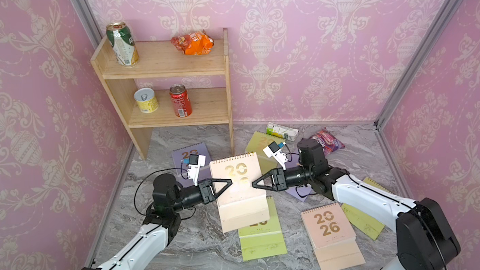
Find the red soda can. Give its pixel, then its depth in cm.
(181, 100), 88.5 cm
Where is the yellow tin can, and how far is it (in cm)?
(146, 97), 93.8 cm
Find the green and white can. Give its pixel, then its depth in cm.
(120, 38), 71.7 cm
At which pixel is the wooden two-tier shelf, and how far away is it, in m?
(170, 88), 0.885 m
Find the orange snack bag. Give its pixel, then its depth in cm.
(196, 42), 77.3 cm
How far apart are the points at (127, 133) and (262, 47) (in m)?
0.608
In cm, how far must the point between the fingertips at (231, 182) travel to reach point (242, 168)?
5.4
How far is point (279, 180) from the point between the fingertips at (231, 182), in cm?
15.0
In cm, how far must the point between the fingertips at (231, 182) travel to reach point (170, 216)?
20.1
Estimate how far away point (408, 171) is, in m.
1.067
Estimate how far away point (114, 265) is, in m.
0.463
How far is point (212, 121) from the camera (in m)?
0.953
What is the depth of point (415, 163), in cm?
101.6
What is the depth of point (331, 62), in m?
1.009
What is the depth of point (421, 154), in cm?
99.1
